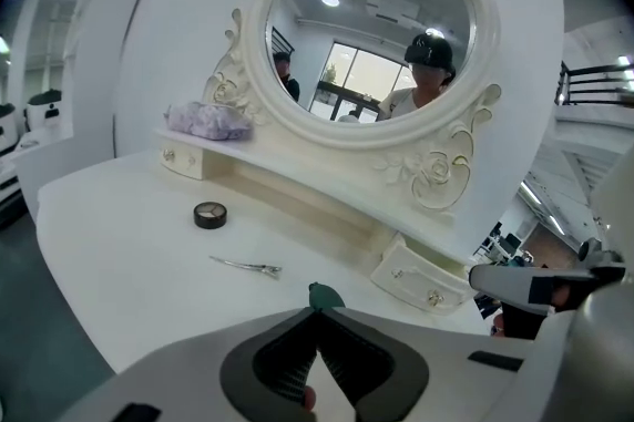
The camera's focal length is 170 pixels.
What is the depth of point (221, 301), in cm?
14.6
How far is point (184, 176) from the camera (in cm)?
30.5
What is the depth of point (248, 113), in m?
0.33
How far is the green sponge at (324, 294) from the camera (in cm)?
12.9
